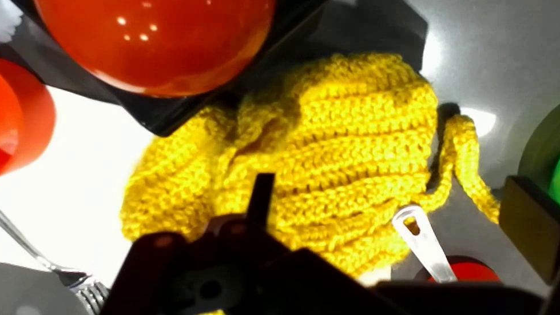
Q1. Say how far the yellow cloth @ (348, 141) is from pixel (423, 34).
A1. Around 7.7 cm

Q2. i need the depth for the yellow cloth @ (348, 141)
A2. Around 24.9 cm

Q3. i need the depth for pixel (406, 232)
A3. Around 26.2 cm

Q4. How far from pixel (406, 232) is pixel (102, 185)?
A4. Around 20.4 cm

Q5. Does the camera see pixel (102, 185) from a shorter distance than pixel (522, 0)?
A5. No

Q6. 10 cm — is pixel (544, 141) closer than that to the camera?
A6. No

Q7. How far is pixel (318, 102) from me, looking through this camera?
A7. Around 24.7 cm

